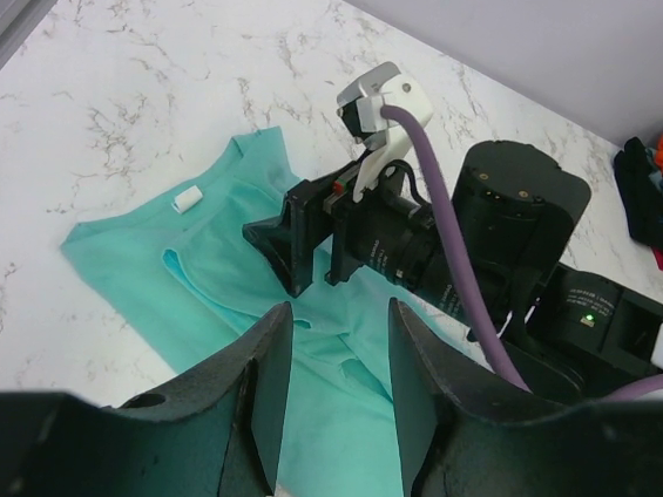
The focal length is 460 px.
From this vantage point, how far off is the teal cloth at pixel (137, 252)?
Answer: 39 cm
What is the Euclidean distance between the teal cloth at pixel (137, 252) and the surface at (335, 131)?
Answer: 26 cm
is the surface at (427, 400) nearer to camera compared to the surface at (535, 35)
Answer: Yes
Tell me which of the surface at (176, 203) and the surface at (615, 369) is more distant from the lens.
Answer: The surface at (176, 203)
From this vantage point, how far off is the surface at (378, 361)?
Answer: 40 cm
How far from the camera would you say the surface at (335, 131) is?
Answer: 54 cm
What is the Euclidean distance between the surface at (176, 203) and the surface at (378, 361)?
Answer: 23 cm
